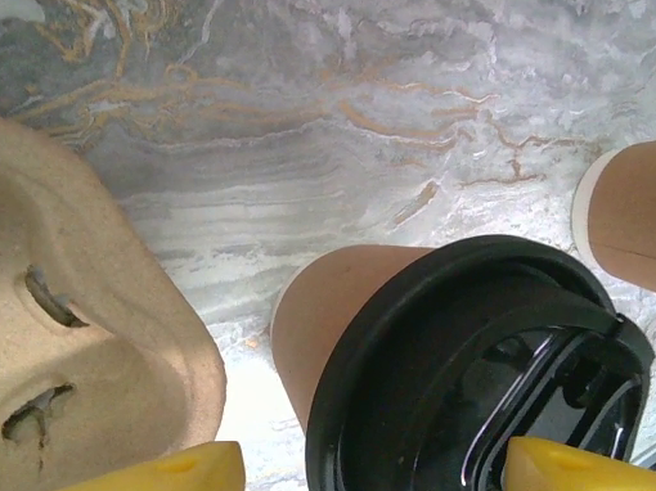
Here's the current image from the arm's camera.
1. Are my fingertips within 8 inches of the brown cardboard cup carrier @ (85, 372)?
yes
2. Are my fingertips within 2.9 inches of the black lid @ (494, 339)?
yes
